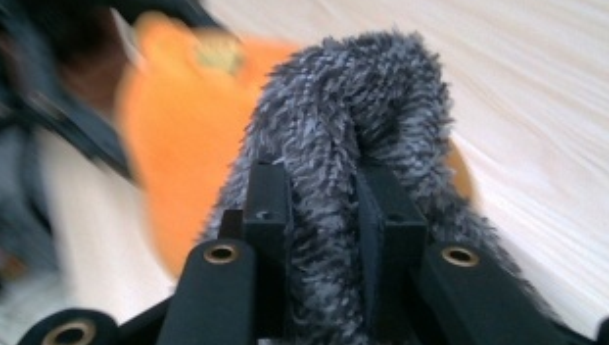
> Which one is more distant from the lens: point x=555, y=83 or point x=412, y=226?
point x=555, y=83
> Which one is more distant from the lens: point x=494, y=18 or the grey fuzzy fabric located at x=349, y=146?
point x=494, y=18
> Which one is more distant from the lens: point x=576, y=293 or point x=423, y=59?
point x=576, y=293
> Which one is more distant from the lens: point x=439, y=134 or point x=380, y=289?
point x=439, y=134
